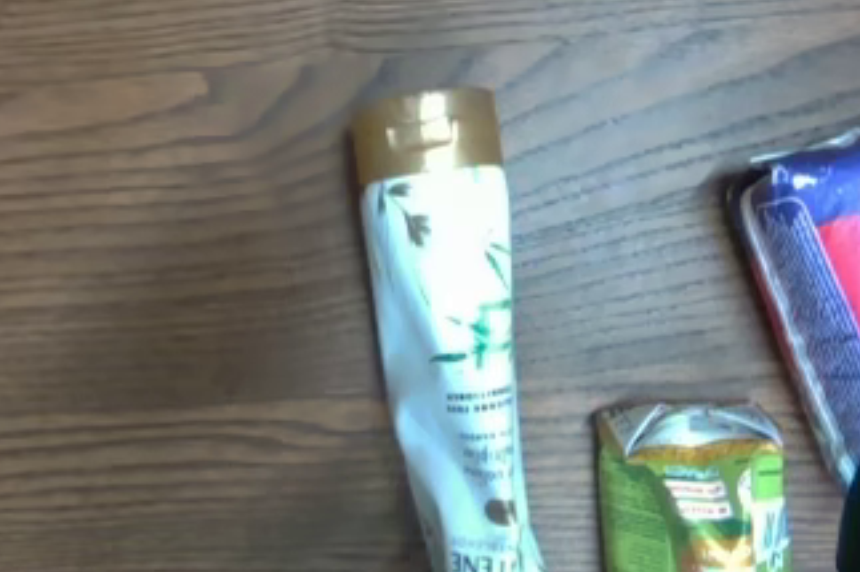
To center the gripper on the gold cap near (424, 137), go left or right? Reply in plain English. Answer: The side of the gripper that the gold cap near (424, 137) is on is the right.
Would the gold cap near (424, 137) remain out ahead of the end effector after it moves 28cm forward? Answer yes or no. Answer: no
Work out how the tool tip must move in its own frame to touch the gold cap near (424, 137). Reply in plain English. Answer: In the end effector's own frame, reaching the gold cap near (424, 137) takes a move of 1.7cm to the right, 2.9cm down and 17.7cm forward.
